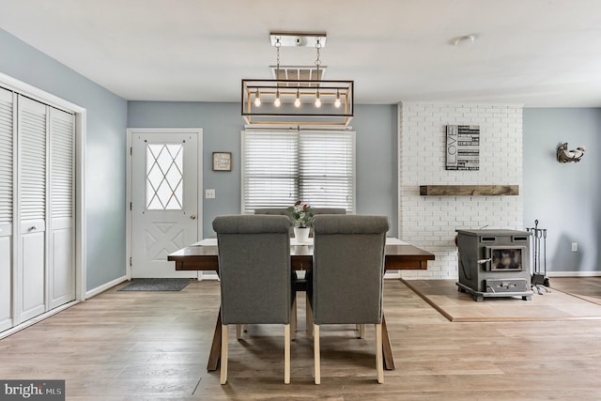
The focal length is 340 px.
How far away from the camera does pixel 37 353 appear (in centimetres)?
241

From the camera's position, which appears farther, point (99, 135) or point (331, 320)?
point (99, 135)

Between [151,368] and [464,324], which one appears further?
[464,324]

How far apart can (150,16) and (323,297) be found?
2.31 metres

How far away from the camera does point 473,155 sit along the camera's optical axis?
4727 millimetres

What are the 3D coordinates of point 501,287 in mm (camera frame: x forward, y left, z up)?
(3676, -2151, -932)

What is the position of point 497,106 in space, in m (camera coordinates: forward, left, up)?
(4.75, -2.71, 1.30)

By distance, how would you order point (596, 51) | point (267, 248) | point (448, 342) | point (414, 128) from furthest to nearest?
point (414, 128) → point (596, 51) → point (448, 342) → point (267, 248)

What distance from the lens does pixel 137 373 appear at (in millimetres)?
2154

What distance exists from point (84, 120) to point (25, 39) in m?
0.95

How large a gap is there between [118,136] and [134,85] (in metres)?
0.78

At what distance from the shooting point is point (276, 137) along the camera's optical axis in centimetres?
472

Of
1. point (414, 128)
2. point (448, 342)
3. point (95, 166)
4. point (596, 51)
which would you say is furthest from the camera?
point (414, 128)

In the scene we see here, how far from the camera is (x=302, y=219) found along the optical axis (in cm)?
281

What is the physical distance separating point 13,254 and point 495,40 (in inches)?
172

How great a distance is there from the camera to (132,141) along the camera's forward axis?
465 cm

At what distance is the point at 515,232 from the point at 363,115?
2.35 metres

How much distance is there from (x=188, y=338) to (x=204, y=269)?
0.88 meters

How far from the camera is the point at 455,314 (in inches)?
126

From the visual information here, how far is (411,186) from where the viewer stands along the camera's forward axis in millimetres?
4715

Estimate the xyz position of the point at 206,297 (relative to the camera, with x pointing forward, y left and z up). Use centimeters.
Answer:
(387, 106, -109)

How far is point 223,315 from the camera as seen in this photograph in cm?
204

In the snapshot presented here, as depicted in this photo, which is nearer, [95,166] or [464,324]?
[464,324]
